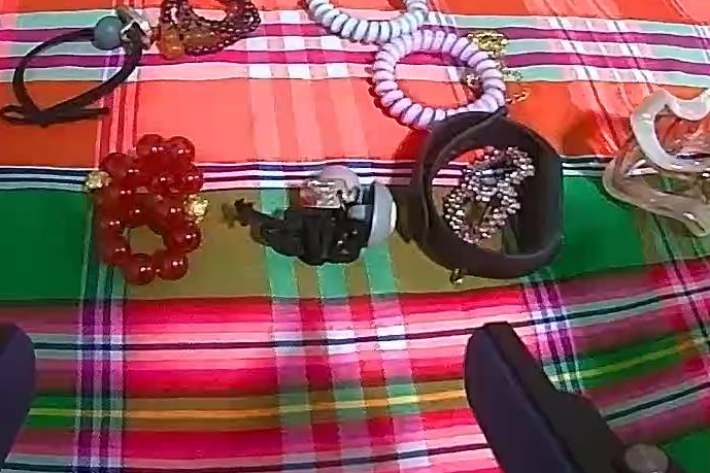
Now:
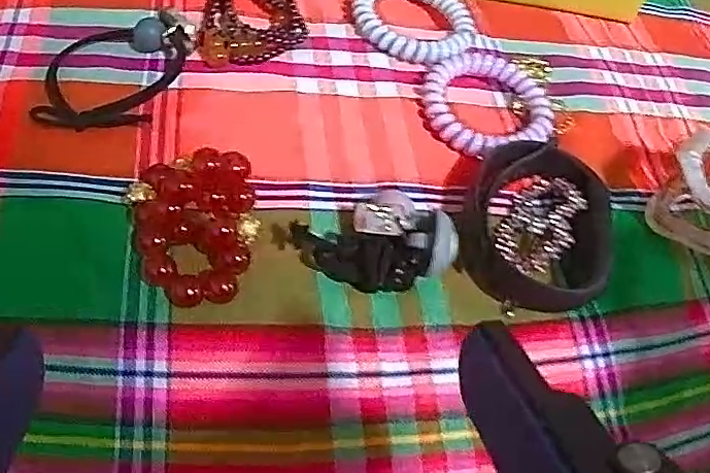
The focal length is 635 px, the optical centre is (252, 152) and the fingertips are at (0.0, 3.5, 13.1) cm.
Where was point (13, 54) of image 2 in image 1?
out of view
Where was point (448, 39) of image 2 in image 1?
[400, 18]
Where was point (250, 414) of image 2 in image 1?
[202, 383]
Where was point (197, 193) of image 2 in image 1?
[145, 177]
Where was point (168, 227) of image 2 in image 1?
[122, 210]
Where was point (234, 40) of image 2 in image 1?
[189, 33]
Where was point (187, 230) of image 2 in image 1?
[140, 212]
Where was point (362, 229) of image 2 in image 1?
[306, 204]
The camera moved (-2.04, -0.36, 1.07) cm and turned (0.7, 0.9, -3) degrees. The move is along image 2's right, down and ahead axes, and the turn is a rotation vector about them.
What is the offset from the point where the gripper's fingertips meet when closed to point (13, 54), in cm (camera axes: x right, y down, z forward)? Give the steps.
Same point in image 1: out of view, so can't triangulate
Depth ≈ 23.9 cm
Right of the camera ≈ -9.6 cm
Down from the camera ≈ -3.9 cm
From the fingertips = (right, down, depth) - fingertips = (-9.6, -3.9, 23.9) - (0.0, 3.5, 13.1) = (-9.6, -7.4, 10.8) cm
Between the fingers? no
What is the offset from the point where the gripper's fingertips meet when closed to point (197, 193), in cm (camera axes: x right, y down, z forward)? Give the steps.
Same point in image 1: (145, 177)
Lens distortion: small
Corrected for the turn = (145, 177) rotated by (-0.7, -0.9, 3) degrees = (133, 179)
Disparity in x = 133 - 197 = -64 px
Pixels from centre = 133 - 252 = -119 px
Depth = (focal length × move right - pixels from centre × move ahead) / disparity = (635 × (-2.04) - (-119) × 1.07) / (-64) = (-1295.4 - (-127.33)) / (-64) = -1168.07 / (-64) = 18.3 cm
Right of the camera = (x - centre x) × depth / focal length = (197 - 252) × 18.3 / 635 = -1.6 cm
Down from the camera = (y - centre y) × depth / focal length = (193 - 152) × 18.3 / 635 = 1.2 cm
From the fingertips = (right, down, depth) - fingertips = (-1.6, 1.2, 18.3) - (0.0, 3.5, 13.1) = (-1.6, -2.3, 5.2) cm
Between the fingers? no
